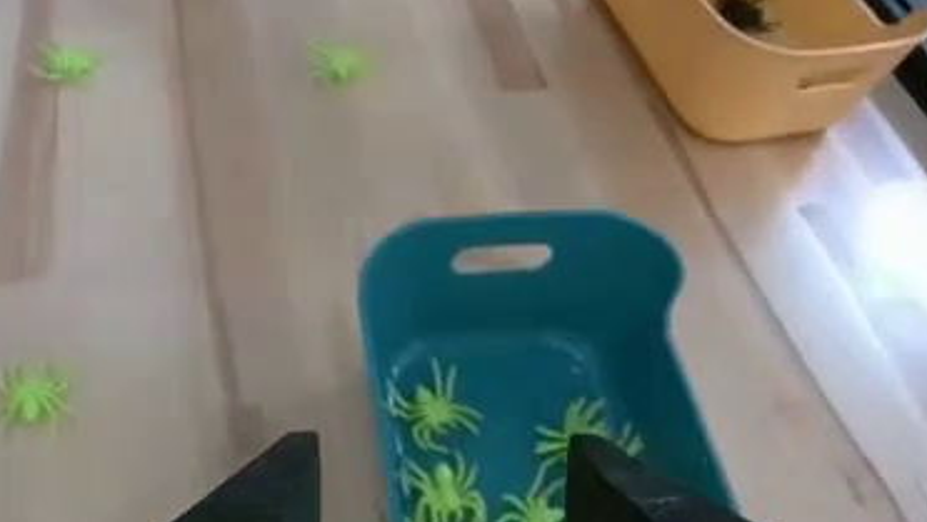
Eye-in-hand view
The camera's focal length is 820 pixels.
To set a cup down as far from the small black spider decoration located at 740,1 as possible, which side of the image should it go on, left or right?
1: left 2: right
1
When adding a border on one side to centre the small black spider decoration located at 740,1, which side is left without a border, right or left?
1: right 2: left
2
